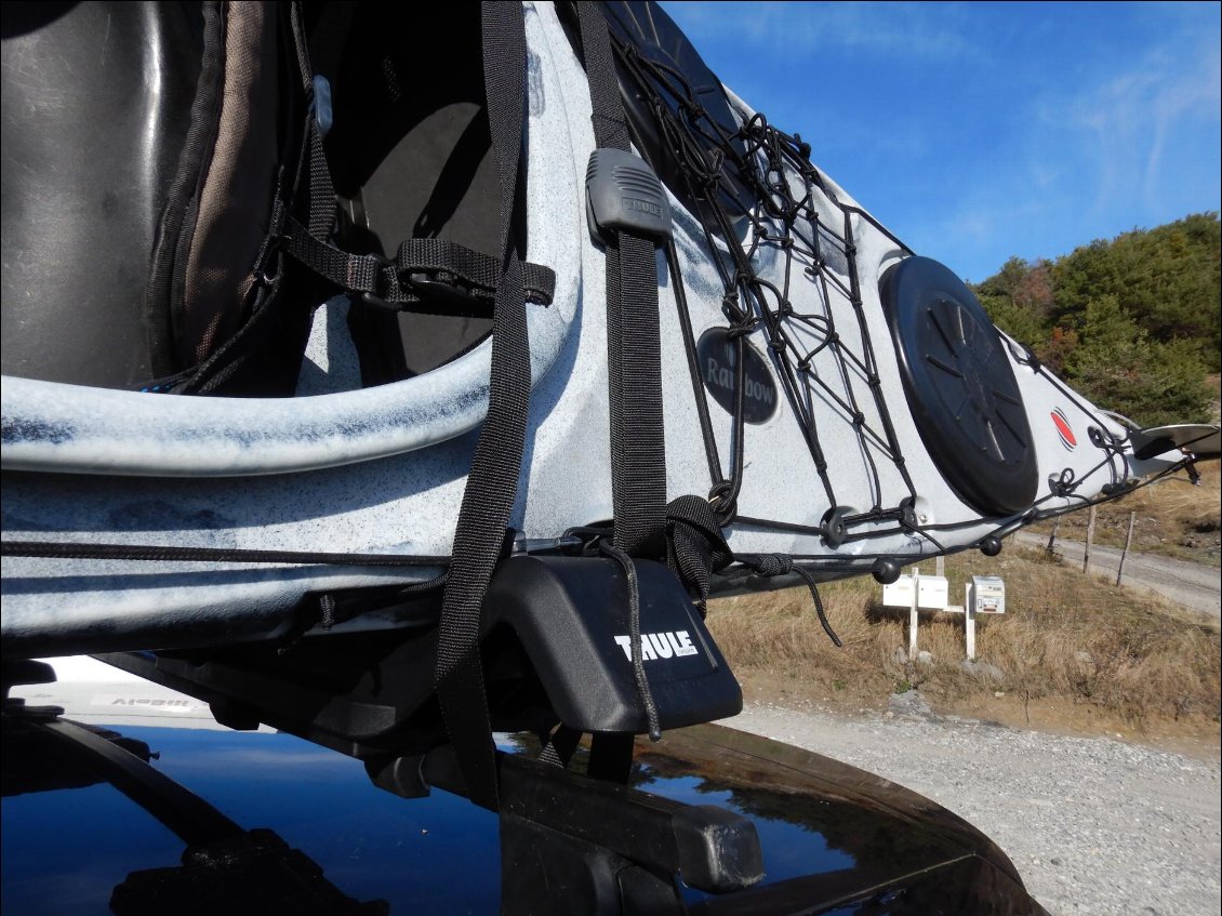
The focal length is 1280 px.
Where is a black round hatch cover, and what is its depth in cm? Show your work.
Position in the image: (959, 387)
Edge pixels: (908, 257), (1011, 512)
Apparent size = √((1011 − 908)² + (512 − 257)²) = 275 px
Actual size ≈ 24.0 cm
Distance from the camera = focal length × actual size ÷ apparent size = 1280 × 24.0 ÷ 275 = 111.7 cm
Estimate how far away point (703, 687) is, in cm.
68.2
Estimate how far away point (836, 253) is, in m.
1.104
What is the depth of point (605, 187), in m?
0.769
